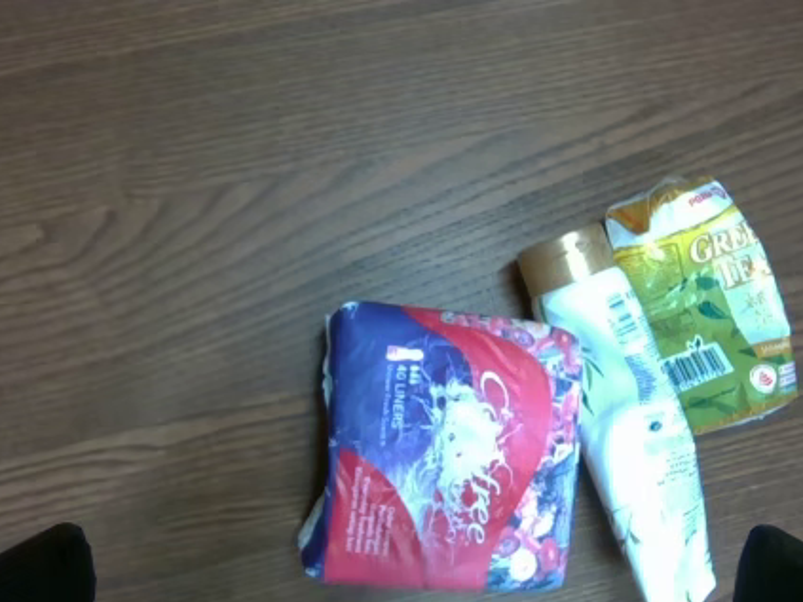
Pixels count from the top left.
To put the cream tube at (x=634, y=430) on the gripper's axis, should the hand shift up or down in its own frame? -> In gripper coordinates, the vertical direction toward the cream tube at (x=634, y=430) is down.
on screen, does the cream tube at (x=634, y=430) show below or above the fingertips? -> The cream tube at (x=634, y=430) appears above the fingertips in the image.
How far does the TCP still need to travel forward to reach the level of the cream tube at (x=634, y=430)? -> For the fingertips to be even with the cream tube at (x=634, y=430), the arm must advance 19.2 cm.
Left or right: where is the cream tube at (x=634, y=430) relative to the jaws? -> Relative to the end effector, the cream tube at (x=634, y=430) falls on the right.
